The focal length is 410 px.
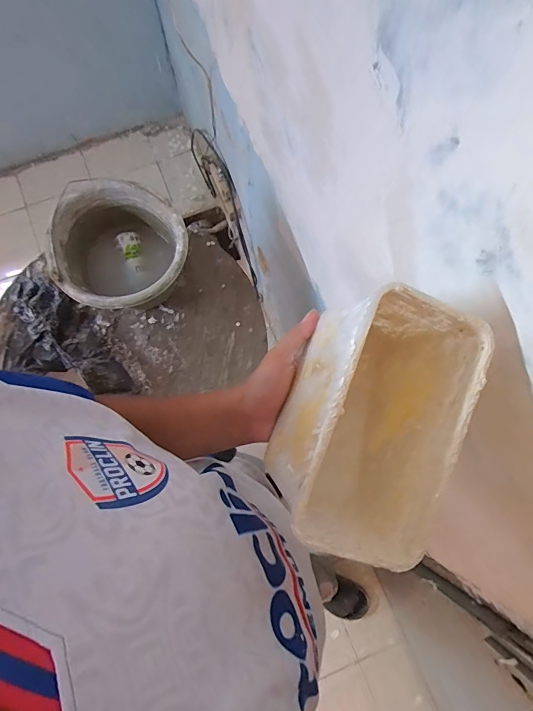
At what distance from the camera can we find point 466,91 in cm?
27.6

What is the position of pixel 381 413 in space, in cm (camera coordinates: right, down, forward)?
(11.4, 5.8, 40.3)

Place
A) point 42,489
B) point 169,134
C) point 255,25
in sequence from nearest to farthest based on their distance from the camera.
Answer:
point 42,489 < point 255,25 < point 169,134

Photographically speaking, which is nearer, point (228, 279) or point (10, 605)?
point (10, 605)

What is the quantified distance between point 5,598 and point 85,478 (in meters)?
0.08

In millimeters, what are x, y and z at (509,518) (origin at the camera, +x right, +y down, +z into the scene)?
(255, 171, 425)

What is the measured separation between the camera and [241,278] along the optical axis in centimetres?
88.4

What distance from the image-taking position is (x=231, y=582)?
0.27 m

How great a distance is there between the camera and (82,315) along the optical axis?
87.7cm

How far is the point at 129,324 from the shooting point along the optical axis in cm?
87.6

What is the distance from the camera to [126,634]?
192 millimetres

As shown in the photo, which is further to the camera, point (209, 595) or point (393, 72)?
point (393, 72)

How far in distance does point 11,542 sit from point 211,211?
174.7 cm

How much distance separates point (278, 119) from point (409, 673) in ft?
5.42

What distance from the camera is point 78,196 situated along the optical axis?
77.5 centimetres

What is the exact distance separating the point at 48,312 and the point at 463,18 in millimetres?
854

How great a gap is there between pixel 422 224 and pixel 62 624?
402 mm

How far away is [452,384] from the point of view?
33.3 cm

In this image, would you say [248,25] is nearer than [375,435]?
No

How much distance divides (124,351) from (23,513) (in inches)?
27.21

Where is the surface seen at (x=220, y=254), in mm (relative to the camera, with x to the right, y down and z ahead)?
(-103, -228, 918)

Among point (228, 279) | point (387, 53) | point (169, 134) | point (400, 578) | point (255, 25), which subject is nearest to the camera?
point (387, 53)

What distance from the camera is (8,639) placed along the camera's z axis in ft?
0.53
